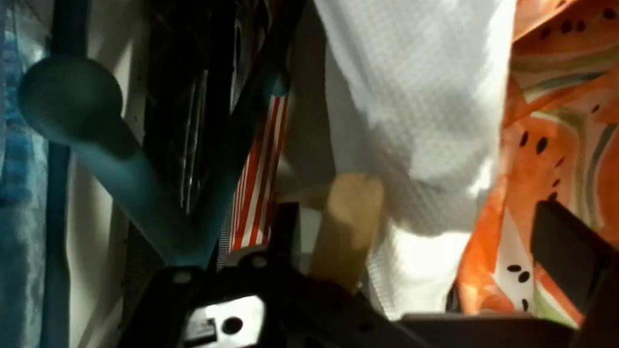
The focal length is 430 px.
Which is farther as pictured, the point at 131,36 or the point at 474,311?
the point at 131,36

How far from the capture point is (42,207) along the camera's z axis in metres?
0.167

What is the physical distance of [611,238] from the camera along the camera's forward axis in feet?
0.492

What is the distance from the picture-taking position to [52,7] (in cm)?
16.9

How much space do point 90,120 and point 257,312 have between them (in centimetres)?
8.1

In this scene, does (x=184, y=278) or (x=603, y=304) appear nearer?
(x=603, y=304)

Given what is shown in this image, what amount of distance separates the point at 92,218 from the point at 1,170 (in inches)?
4.28

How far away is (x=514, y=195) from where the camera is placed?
21.1 centimetres

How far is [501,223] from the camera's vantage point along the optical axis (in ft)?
0.702

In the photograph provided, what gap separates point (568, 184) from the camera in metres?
0.180

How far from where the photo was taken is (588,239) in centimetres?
12.4

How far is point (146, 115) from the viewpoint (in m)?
0.313

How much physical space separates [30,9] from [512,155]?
0.215 meters

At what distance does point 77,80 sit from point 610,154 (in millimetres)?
190

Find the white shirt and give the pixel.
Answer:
(419, 97)

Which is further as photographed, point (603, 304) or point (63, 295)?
point (63, 295)

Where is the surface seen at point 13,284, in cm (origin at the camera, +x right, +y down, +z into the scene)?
(-10.7, 4.0, 16.4)

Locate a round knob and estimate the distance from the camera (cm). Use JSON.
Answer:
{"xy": [73, 100], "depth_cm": 13.4}

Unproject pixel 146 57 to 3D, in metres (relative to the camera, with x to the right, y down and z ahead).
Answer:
(-0.117, -0.084, 0.319)
